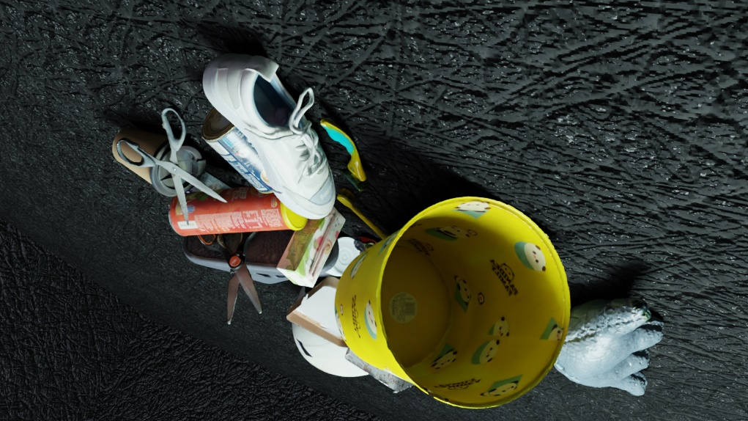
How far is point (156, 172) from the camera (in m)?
0.994
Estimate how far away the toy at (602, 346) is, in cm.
88.4
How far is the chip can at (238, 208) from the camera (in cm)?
100.8
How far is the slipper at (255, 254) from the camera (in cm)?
109.5
